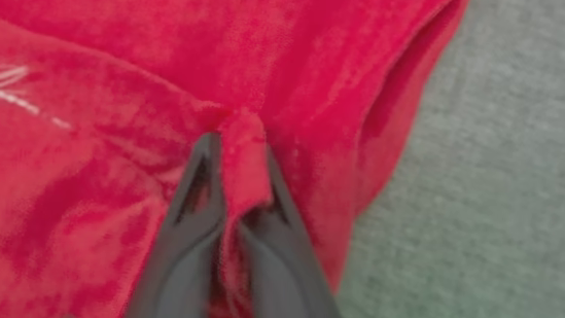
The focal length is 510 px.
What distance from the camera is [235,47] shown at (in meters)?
0.101

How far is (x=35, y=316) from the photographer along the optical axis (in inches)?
3.41

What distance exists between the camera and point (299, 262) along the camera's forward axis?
2.90 inches

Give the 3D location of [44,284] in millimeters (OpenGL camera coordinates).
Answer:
(-43, -23, -88)

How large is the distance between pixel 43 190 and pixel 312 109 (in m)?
0.054

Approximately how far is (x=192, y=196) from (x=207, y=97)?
2.2 cm

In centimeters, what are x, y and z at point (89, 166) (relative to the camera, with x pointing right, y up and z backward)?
(-3.7, -0.1, -9.2)

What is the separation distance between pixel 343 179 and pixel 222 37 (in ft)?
0.123

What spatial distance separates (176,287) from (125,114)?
4.0 centimetres

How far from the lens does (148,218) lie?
91mm

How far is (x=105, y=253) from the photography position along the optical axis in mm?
89

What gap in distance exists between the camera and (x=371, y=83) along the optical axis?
101mm

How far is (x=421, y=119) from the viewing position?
0.103 meters

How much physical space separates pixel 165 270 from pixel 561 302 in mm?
73

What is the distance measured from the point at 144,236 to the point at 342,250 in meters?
0.036

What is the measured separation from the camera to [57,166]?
91 mm

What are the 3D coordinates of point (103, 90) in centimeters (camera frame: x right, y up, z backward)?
(-3.6, 1.4, -9.6)

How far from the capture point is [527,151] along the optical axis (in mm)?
104

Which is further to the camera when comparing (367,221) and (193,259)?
(367,221)

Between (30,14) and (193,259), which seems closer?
(193,259)

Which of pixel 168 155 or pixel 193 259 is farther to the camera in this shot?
pixel 168 155
